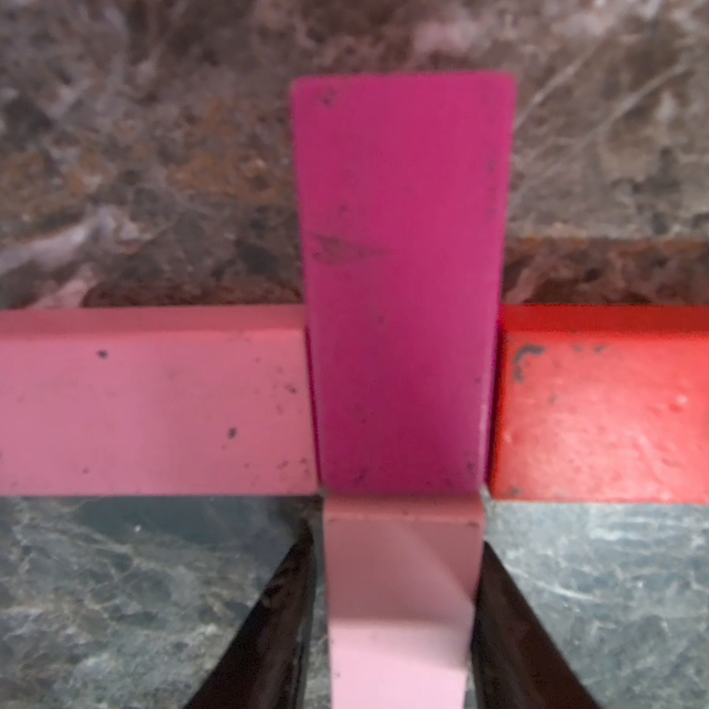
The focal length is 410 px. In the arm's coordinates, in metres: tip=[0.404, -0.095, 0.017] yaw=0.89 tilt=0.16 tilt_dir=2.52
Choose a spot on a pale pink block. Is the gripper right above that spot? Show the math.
Pale pink block: pixel (401, 611)
Spot straight below the gripper: (387, 563)
Error right in the picture ≈ 0.003 m
Error up in the picture ≈ 0.005 m (measured in the arm's xy plane; from this camera angle, the point appears below the landing spot)
Picture right, in the arm's axes = (cos(yaw), sin(yaw)) = (cos(0.89), sin(0.89)) = (0.629, 0.777)
Picture up, in the arm's axes = (-sin(yaw), cos(yaw)) = (-0.777, 0.629)
Move = error right × picture right + error up × picture up = 0.003 × (0.629, 0.777) + 0.005 × (-0.777, 0.629) = (-0.002, 0.005) m
New position = tip + move = (0.404, -0.095) + (-0.002, 0.005) = (0.402, -0.090) m
Distance to move = √((-0.002)² + 0.005²) = 0.005 m
Lined up (within 0.02 m)? 0.005 < 0.02, so yes
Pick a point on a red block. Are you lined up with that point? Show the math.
Red block: pixel (687, 413)
Spot straight below the gripper: (387, 563)
Error right in the picture ≈ 0.049 m
Error up in the picture ≈ 0.045 m
Picture right, in the arm's axes = (cos(yaw), sin(yaw)) = (cos(0.89), sin(0.89)) = (0.629, 0.777)
Picture up, in the arm's axes = (-sin(yaw), cos(yaw)) = (-0.777, 0.629)
Move = error right × picture right + error up × picture up = 0.049 × (0.629, 0.777) + 0.045 × (-0.777, 0.629) = (-0.004, 0.066) m
New position = tip + move = (0.404, -0.095) + (-0.004, 0.066) = (0.400, -0.029) m
Distance to move = √((-0.004)² + 0.066²) = 0.066 m
Lined up (within 0.02 m)? 0.066 ≥ 0.02, so no
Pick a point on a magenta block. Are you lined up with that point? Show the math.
Magenta block: pixel (401, 279)
Spot straight below the gripper: (387, 563)
Error right in the picture ≈ 0.003 m
Error up in the picture ≈ 0.065 m
Picture right, in the arm's axes = (cos(yaw), sin(yaw)) = (cos(0.89), sin(0.89)) = (0.629, 0.777)
Picture up, in the arm's axes = (-sin(yaw), cos(yaw)) = (-0.777, 0.629)
Move = error right × picture right + error up × picture up = 0.003 × (0.629, 0.777) + 0.065 × (-0.777, 0.629) = (-0.049, 0.043) m
New position = tip + move = (0.404, -0.095) + (-0.049, 0.043) = (0.355, -0.052) m
Distance to move = √((-0.049)² + 0.043²) = 0.065 m
Lined up (within 0.02 m)? 0.065 ≥ 0.02, so no
